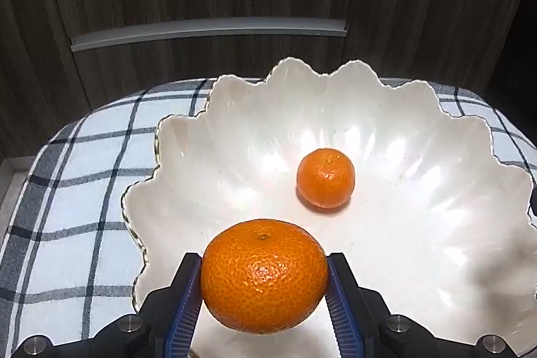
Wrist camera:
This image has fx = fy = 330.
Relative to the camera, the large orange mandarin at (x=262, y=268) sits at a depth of 10 centimetres.
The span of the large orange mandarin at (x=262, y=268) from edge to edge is 4 centimetres.
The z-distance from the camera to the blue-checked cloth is 22 centimetres.
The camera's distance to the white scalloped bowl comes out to 24 centimetres.
